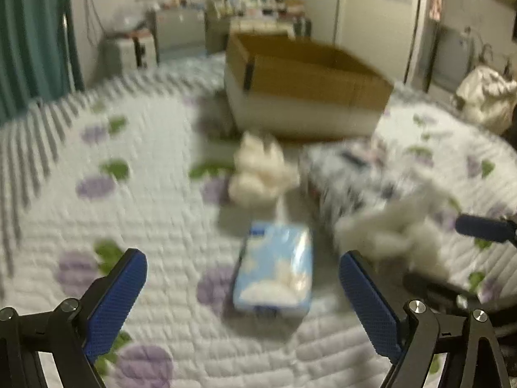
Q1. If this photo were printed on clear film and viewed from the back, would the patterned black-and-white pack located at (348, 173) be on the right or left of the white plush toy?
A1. left

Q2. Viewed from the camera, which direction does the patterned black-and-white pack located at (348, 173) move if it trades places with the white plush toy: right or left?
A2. left

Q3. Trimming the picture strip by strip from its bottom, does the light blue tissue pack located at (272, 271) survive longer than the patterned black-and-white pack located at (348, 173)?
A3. no

